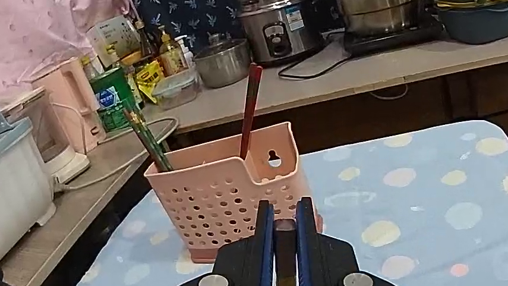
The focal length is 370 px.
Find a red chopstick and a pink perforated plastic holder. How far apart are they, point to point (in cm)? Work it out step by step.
Red chopstick: pixel (255, 69), depth ≈ 40.8 cm
Pink perforated plastic holder: pixel (213, 192), depth ≈ 41.7 cm
Gap across the image ≈ 15.0 cm
Depth gap = 41.7 - 40.8 = 0.9 cm
Distance = √(gap across the image² + depth gap²) = √(15.0² + 0.9²) = 15.0 cm
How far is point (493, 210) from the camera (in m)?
0.376
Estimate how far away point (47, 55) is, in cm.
95.1
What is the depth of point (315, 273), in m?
0.081
